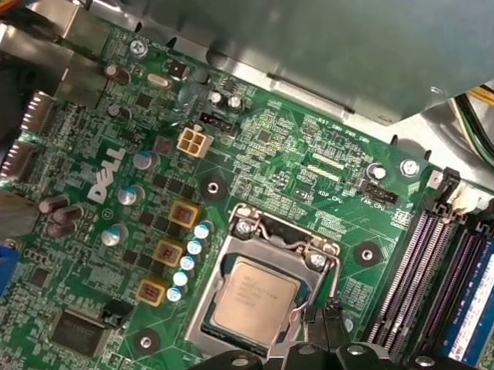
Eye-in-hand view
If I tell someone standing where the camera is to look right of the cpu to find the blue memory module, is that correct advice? yes
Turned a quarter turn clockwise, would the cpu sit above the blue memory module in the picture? yes
